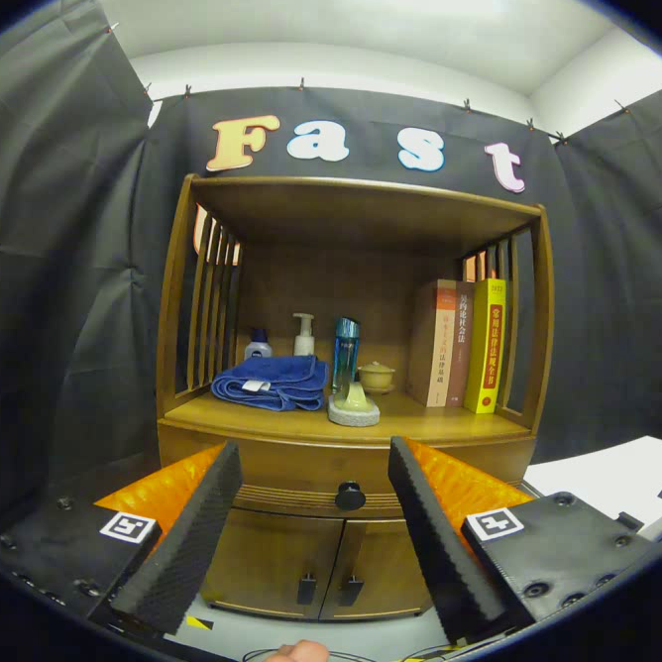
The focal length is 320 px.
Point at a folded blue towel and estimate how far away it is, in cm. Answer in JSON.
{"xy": [271, 382], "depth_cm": 54.9}
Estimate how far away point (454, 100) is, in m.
1.380
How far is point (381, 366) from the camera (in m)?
0.724
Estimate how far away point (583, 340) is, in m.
1.091
